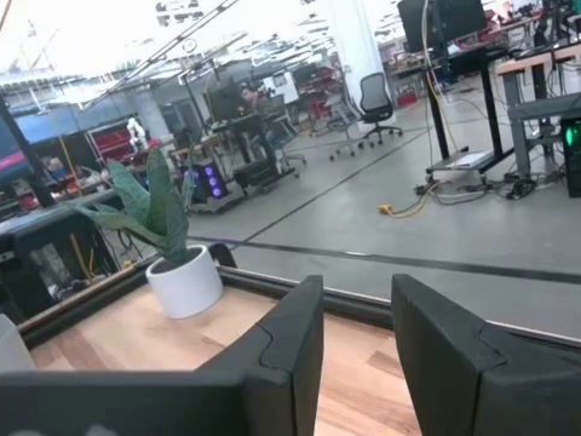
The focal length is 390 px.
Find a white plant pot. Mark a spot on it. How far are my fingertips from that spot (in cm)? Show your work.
Where the fingertips would meet: pixel (357, 287), depth ~ 10.9 cm
White plant pot: pixel (188, 288), depth ~ 56.4 cm
Ahead = object depth - fingertip depth = 56.4 - 10.9 = 45.5 cm
Right of the fingertips ~ -19.9 cm
Down from the fingertips ~ 8.0 cm
Straight-line distance = sqrt(ahead**2 + right**2 + down**2) = sqrt(45.5**2 + (-19.9)**2 + 8.0**2) = 50.3 cm
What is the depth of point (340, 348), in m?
0.402
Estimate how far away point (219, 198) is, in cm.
496.6
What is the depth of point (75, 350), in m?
0.585
